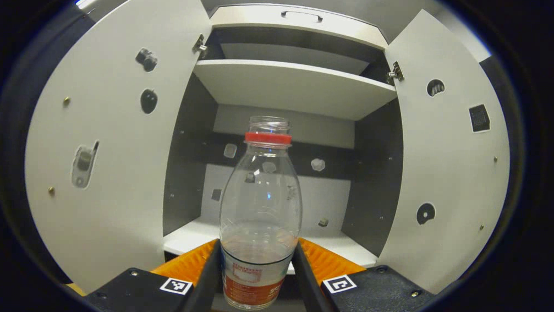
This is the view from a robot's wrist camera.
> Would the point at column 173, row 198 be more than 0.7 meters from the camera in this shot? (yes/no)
No
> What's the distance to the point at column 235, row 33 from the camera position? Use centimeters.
35.9 centimeters
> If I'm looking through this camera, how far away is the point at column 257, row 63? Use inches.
12.4 inches
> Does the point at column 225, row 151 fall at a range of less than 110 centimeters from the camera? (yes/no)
Yes
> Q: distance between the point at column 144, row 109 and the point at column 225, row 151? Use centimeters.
36.8 centimeters
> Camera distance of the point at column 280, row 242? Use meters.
0.105 meters
